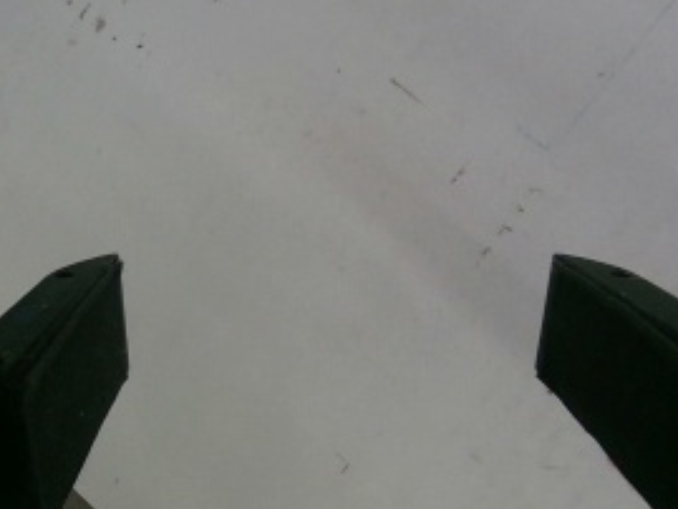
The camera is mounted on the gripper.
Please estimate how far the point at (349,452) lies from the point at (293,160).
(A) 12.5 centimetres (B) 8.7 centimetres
A
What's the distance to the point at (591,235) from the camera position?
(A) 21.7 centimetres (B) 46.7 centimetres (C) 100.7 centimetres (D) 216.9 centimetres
A
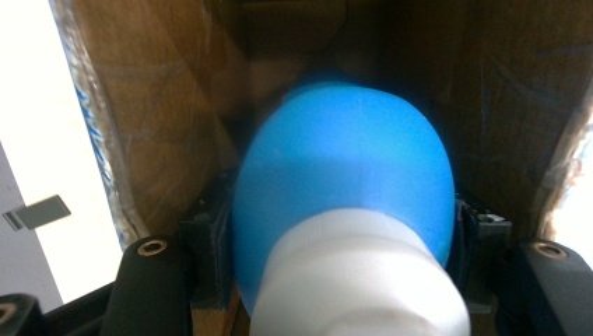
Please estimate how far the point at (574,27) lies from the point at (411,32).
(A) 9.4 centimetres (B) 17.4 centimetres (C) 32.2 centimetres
A
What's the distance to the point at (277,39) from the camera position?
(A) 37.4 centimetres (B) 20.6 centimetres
B
